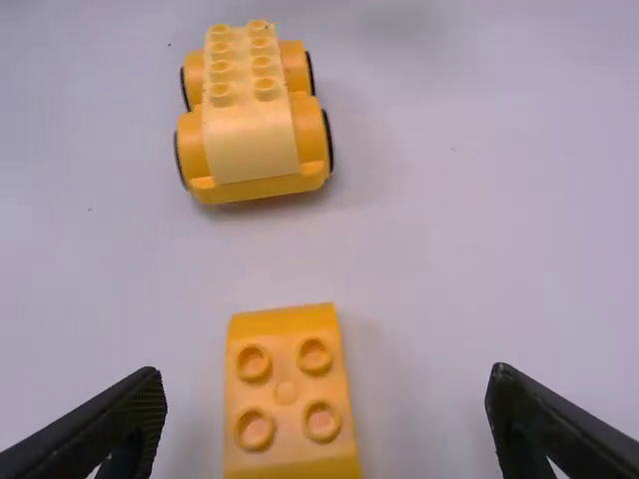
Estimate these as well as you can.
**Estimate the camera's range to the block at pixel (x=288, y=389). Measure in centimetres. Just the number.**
9.7

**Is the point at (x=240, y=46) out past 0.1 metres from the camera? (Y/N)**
Y

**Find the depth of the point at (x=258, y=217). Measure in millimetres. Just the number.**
161

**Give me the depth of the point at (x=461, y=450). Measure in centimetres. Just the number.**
10.8

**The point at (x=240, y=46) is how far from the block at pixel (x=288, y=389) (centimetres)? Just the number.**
14.3

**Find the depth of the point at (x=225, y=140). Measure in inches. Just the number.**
5.4

